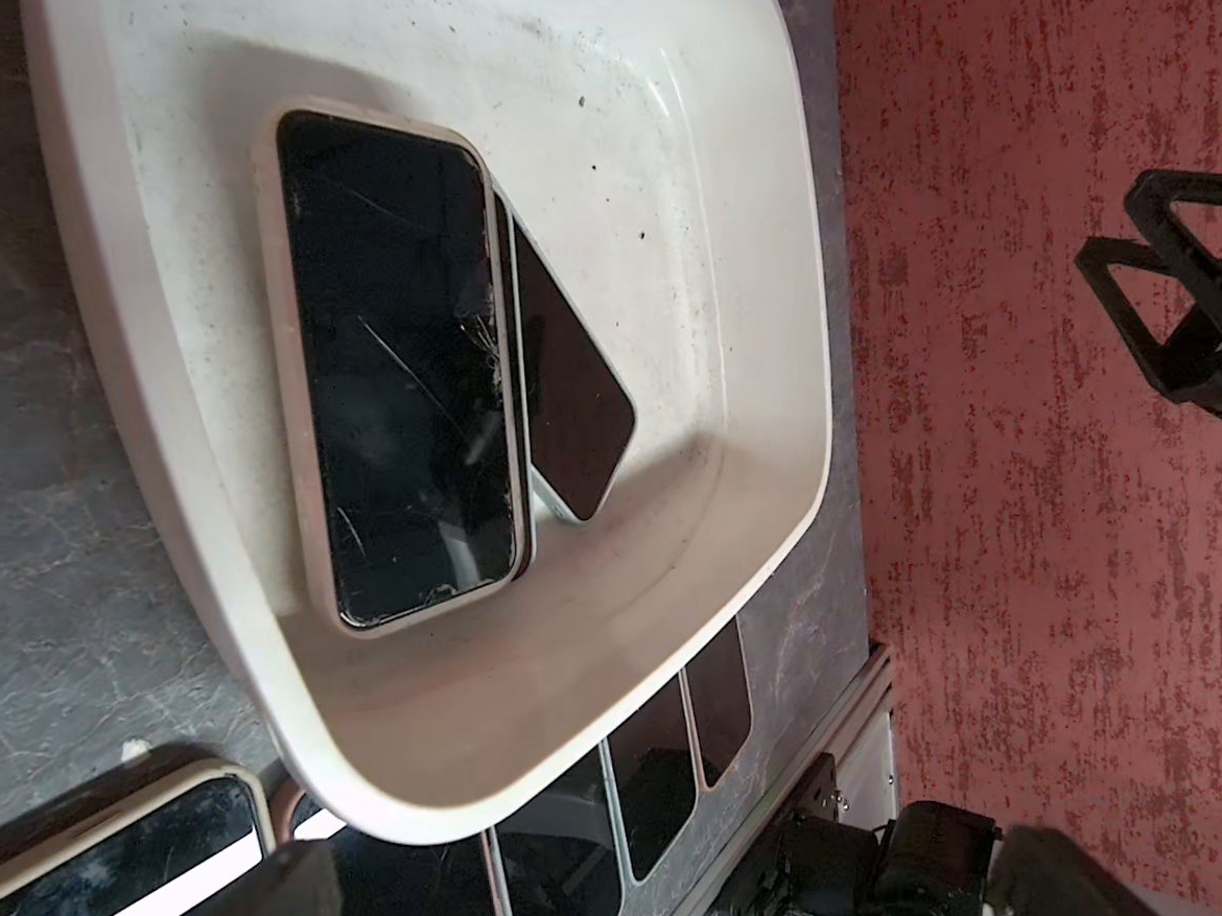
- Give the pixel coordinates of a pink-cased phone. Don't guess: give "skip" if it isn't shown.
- (398, 368)
